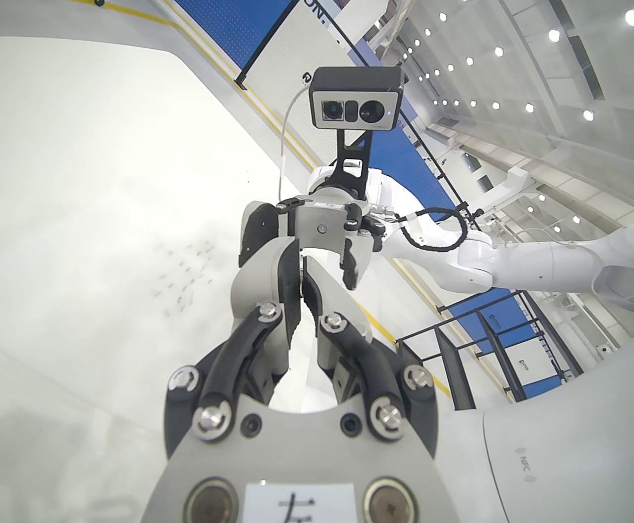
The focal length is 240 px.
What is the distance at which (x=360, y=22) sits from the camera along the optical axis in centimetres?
393.0

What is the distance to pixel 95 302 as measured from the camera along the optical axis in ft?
0.648

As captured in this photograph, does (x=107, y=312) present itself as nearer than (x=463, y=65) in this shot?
Yes

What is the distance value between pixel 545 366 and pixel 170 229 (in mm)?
5297

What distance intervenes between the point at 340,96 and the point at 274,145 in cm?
259.8

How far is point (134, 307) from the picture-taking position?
0.719ft

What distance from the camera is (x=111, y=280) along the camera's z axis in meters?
0.215

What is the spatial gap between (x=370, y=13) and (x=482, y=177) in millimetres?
4074

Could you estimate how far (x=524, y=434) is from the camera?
281 millimetres

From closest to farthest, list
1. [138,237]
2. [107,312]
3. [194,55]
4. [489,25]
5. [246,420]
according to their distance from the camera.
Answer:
[246,420]
[107,312]
[138,237]
[194,55]
[489,25]

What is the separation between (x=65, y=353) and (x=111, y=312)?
45mm

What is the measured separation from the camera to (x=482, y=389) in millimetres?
3437

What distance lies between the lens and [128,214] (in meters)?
0.258

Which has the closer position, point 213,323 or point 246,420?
point 246,420

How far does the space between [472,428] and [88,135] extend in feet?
2.106

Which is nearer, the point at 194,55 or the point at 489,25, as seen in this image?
the point at 194,55

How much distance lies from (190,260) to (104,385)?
15.2cm

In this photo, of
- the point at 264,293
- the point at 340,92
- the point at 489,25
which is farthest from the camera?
the point at 489,25

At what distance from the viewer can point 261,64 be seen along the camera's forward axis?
2.404 m

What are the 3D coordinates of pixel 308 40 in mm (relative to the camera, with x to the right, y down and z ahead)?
(9, -2151, 2190)

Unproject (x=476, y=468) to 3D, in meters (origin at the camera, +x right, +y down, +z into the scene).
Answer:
(0.220, 0.270, 0.283)

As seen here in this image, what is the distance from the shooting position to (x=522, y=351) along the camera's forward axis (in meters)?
3.724

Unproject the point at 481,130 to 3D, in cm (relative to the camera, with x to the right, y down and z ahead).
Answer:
(416.0, -313.5, 541.9)
